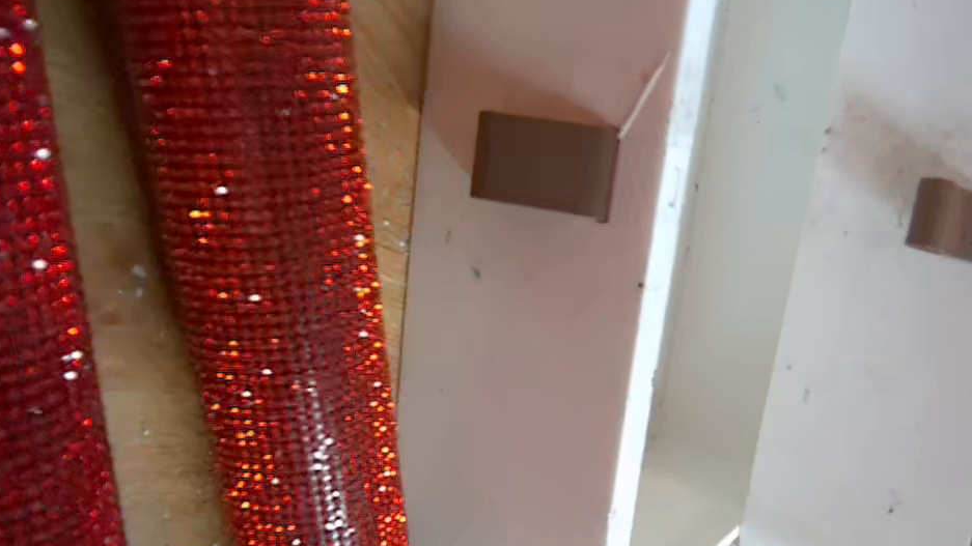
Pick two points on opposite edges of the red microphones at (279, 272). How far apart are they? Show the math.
Physical size ≈ 4.0 cm
Edges: (172, 287), (376, 259)
Size in pixels = √((376 - 172)² + (287 - 259)²) = 206 px
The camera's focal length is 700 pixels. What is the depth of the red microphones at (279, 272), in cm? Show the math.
Depth = focal length × physical size / size in pixels = 700 × 4.0 / 206 = 13.6 cm
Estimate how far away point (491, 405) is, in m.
0.20
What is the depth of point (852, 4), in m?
0.25
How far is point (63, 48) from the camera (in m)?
0.12
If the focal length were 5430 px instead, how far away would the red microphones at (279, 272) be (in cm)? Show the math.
Depth = focal length × physical size / size in pixels = 5430 × 4.0 / 206 = 105.4 cm
